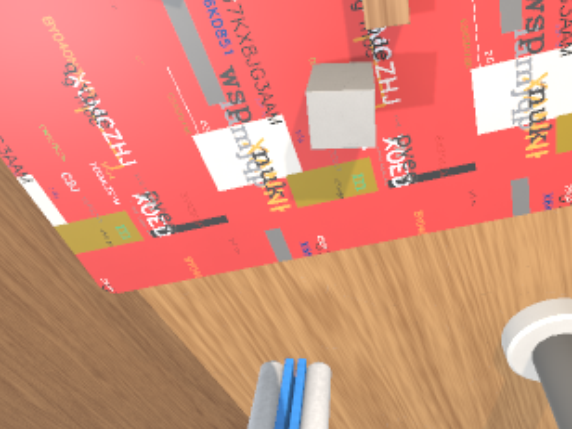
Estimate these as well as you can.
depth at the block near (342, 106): 22.3cm
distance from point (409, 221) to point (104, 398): 168.9cm
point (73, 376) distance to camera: 165.5cm
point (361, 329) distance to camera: 39.3cm
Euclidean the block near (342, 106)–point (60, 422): 199.3cm
